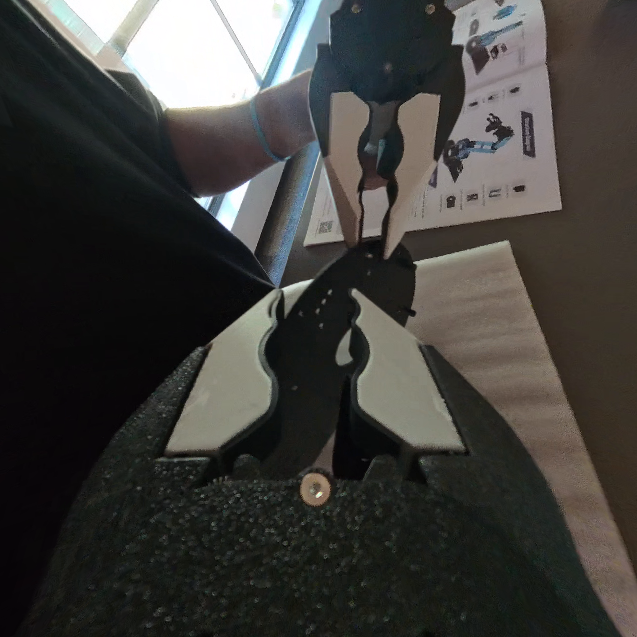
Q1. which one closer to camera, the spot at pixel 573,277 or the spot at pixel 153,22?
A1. The spot at pixel 573,277.

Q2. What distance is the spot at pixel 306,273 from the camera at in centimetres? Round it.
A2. 37 centimeters.

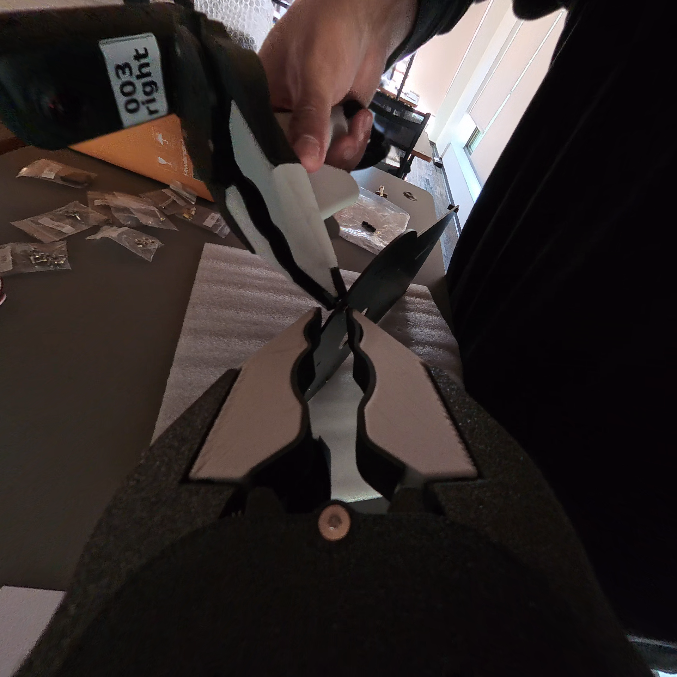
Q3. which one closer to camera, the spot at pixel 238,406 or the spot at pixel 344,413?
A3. The spot at pixel 238,406.

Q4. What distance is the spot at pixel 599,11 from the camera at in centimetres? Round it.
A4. 18 centimeters.

